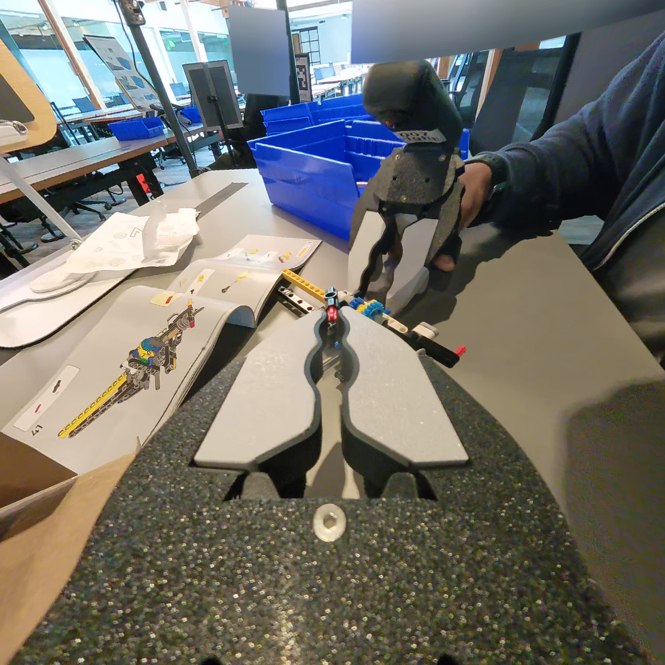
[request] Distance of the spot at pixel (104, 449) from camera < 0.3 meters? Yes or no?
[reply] yes
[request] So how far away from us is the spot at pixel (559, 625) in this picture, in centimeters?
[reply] I'd say 3.9 centimeters.
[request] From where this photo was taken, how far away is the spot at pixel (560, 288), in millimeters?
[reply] It's about 283 millimeters away.
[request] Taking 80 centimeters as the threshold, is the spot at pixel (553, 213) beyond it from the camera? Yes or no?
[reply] no
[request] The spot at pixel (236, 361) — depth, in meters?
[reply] Roughly 0.094 meters from the viewpoint.
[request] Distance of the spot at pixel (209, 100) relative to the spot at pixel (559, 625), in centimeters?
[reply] The distance is about 224.9 centimeters.
